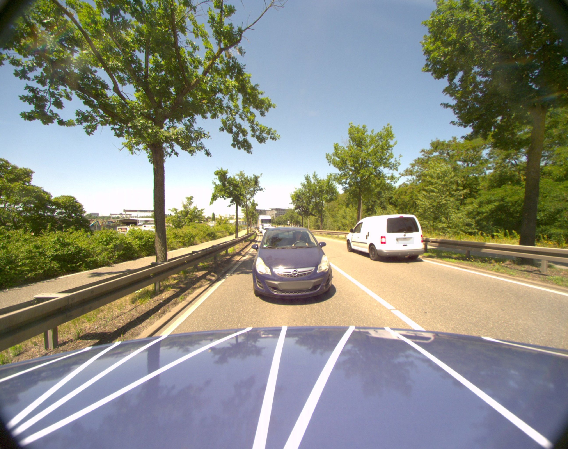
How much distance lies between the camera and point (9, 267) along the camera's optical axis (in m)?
4.76

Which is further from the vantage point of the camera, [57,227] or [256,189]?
[256,189]

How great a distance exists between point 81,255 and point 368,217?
44.1m

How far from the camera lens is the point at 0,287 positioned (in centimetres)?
450

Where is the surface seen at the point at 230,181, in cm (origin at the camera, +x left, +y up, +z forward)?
(439, 365, 1604)

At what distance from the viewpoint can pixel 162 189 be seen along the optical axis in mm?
5296

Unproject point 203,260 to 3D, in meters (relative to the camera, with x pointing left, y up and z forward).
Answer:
(2.52, -1.05, 6.17)

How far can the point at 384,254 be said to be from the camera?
704cm

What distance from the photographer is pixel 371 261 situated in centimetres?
857

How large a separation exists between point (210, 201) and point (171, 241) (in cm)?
455

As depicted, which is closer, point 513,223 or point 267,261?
point 267,261

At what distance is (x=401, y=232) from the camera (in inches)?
242

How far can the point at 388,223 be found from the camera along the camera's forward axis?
272 inches

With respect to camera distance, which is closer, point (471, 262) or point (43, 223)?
point (471, 262)

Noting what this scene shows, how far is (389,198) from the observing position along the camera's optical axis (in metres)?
42.4

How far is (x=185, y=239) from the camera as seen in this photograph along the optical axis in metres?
14.5

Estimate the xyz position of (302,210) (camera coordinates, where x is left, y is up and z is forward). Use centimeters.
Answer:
(-357, 339, 4058)

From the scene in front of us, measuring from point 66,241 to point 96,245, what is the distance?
1.33 metres

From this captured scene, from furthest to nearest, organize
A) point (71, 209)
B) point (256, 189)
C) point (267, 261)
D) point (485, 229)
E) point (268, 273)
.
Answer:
point (256, 189)
point (485, 229)
point (71, 209)
point (267, 261)
point (268, 273)

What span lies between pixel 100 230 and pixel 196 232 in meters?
9.07

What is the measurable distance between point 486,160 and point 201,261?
2843 cm

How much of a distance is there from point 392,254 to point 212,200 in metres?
13.1

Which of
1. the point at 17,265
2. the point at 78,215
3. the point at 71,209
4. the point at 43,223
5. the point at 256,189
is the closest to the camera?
the point at 17,265
